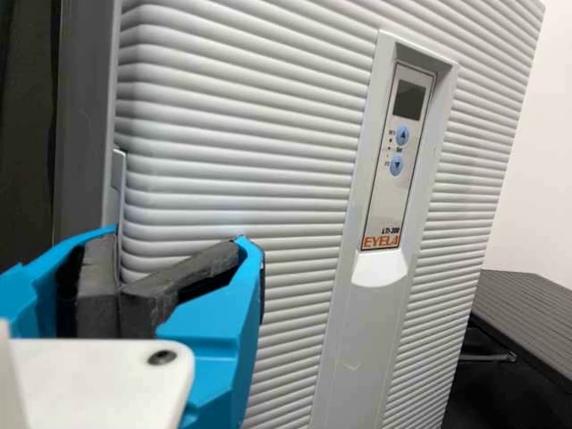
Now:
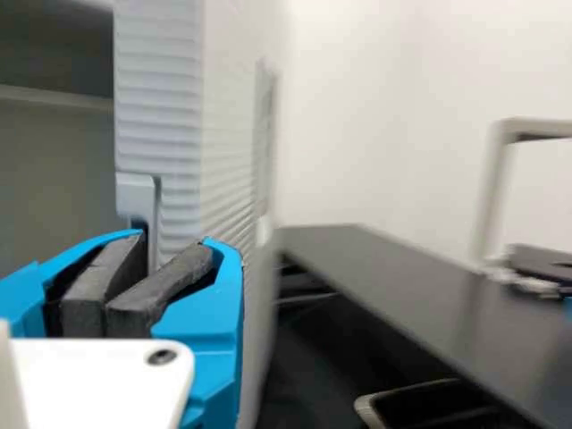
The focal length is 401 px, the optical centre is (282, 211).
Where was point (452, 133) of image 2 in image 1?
out of view
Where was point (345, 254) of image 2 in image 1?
[545, 318]
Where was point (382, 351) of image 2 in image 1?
out of view
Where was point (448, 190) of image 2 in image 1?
out of view
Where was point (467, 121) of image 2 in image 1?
out of view
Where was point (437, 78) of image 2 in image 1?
out of view
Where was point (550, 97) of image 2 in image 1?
out of view
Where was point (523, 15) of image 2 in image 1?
out of view
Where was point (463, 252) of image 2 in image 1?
out of view
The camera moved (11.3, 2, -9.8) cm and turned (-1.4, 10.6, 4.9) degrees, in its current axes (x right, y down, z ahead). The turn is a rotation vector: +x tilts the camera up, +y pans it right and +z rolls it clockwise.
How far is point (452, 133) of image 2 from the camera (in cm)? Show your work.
Match in image 1: out of view, so can't triangulate
Depth by eye ≈ 87.1 cm
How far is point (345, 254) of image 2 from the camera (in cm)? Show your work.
Match in image 1: (545, 318)
Lens distortion: small
Corrected for the turn = (545, 318) rotated by (1.4, -10.6, -4.9) degrees = (455, 280)
Parallax in x = 455 − 345 = 110 px
Pixels from centre = 455 − 282 = 173 px
Depth = (focal length × move right − pixels from centre × move ahead) / parallax = (401 × 11.3 − 173 × (-9.8)) / 110 = (4531.3 − (-1695.4)) / 110 = 6226.7 / 110 = 56.6 cm
